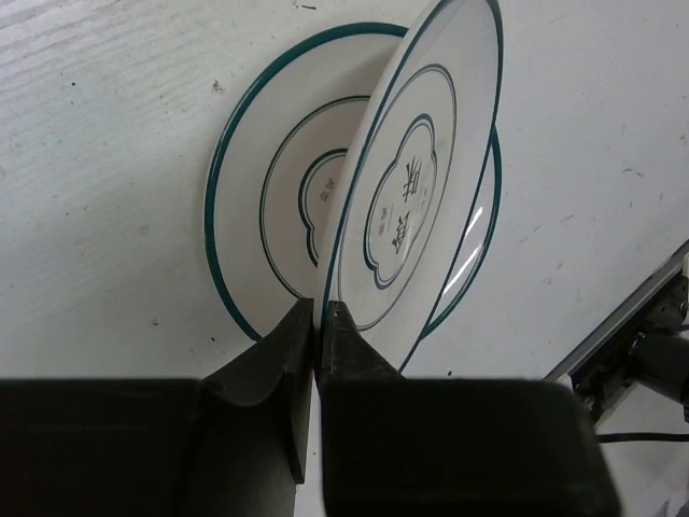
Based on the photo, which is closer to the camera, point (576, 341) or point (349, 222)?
point (349, 222)

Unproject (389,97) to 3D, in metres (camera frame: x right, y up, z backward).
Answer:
(0.017, 0.053, -0.136)

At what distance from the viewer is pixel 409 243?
201 mm

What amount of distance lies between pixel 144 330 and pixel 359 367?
0.146 m

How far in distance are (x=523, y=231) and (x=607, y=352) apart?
21.2 centimetres

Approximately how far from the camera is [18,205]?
0.524ft

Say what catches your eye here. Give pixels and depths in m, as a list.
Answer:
- laid plate [264,194]: 0.206 m
- tilted plate [415,183]: 0.181 m

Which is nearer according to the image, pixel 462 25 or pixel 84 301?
pixel 462 25

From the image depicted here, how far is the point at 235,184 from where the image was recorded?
7.77 inches

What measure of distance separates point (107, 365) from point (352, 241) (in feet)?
0.430

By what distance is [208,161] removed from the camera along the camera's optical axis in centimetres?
18.8

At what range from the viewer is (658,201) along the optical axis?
1.305 feet

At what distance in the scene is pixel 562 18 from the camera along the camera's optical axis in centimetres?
26.7

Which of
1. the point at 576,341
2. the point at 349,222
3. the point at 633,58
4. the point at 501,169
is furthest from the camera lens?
the point at 576,341

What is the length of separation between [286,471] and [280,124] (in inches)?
6.60

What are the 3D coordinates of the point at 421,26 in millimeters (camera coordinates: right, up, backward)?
(27, 76, -135)

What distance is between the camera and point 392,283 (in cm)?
19.8

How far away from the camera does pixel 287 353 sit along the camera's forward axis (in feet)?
0.309
